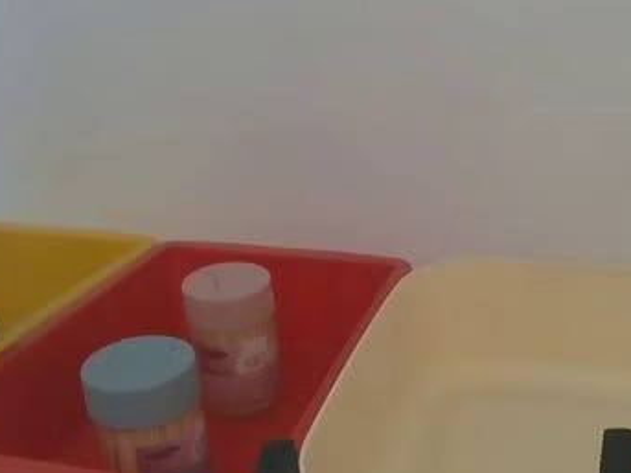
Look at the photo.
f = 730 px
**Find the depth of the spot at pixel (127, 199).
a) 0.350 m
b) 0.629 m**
b

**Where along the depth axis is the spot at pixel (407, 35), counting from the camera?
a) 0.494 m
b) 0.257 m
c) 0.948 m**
a

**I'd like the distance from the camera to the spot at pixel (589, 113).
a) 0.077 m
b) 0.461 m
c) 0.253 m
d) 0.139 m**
b

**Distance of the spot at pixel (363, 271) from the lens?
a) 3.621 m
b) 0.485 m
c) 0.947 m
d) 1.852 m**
b

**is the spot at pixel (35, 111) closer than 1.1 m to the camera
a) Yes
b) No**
a

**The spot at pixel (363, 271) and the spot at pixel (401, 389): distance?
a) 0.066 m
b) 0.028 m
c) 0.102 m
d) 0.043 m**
c

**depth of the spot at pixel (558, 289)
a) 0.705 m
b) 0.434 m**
b

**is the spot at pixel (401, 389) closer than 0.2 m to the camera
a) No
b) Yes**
a

